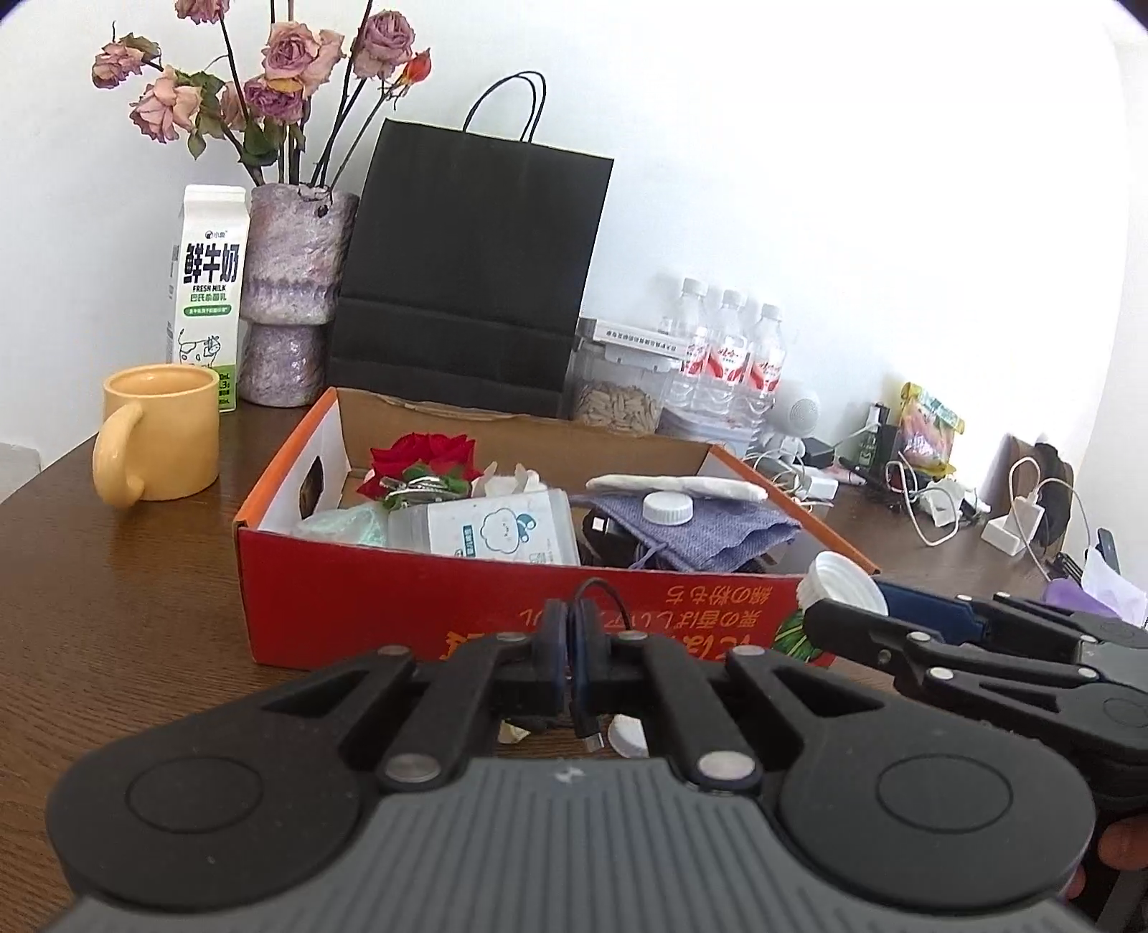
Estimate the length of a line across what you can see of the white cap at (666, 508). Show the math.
Real size ~ 2.9 cm
Opposite edges: (643, 508), (692, 508)
Apparent size = 692 - 643 = 49 px
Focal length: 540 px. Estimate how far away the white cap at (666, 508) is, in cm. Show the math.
Depth = focal length * real size / apparent size = 540 * 2.9 / 49 = 32.0 cm
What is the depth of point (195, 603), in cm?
22.3
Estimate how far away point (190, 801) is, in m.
0.043
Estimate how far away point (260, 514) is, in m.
0.195
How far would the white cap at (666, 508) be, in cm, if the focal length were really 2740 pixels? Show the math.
Depth = focal length * real size / apparent size = 2740 * 2.9 / 49 = 162.2 cm
